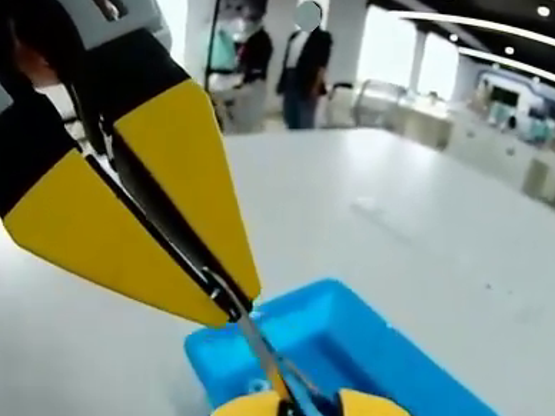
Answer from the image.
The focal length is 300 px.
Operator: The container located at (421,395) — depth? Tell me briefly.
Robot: Around 16.5 centimeters.
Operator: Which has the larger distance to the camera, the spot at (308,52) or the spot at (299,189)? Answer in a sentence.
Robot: That's the spot at (308,52).
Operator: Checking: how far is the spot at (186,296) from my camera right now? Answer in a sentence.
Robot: The spot at (186,296) sits about 6.1 centimeters away.
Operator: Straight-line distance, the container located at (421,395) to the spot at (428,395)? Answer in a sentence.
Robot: I get 0.6 centimeters.
